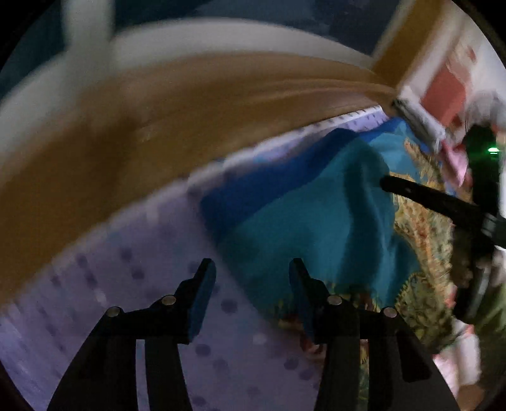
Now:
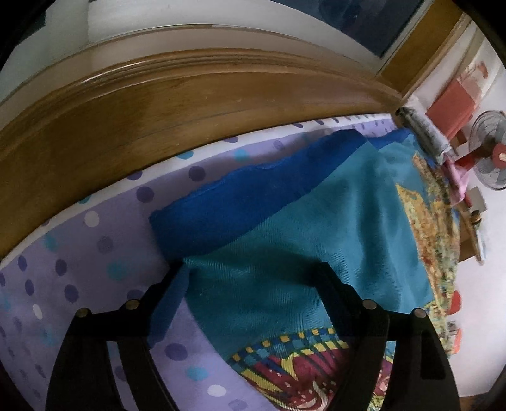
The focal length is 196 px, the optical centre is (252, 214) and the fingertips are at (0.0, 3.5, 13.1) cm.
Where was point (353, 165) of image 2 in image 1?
[345, 159]
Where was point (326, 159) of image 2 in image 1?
[320, 157]
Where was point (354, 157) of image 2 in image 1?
[344, 152]
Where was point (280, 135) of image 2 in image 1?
[287, 140]
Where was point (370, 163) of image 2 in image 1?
[359, 156]
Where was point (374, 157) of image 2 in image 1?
[364, 149]
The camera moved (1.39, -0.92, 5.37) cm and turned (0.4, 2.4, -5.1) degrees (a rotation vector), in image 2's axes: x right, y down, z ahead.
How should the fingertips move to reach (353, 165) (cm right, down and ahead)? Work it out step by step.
Match in image 1: (345, 159)
Lens distortion: too large to triangulate
Estimated depth ≈ 17.8 cm
Right of the camera ≈ 10.5 cm
Down from the camera ≈ -5.1 cm
Offset = (right, down, depth) - fingertips = (10.5, -5.1, 17.8) - (0.0, 3.5, 13.1) = (10.5, -8.6, 4.7) cm
Between the fingers? no
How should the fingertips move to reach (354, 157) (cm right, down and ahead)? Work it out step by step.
Match in image 1: (344, 152)
Lens distortion: too large to triangulate
Estimated depth ≈ 18.1 cm
Right of the camera ≈ 10.9 cm
Down from the camera ≈ -6.0 cm
Offset = (right, down, depth) - fingertips = (10.9, -6.0, 18.1) - (0.0, 3.5, 13.1) = (10.9, -9.5, 5.0) cm
Between the fingers? no
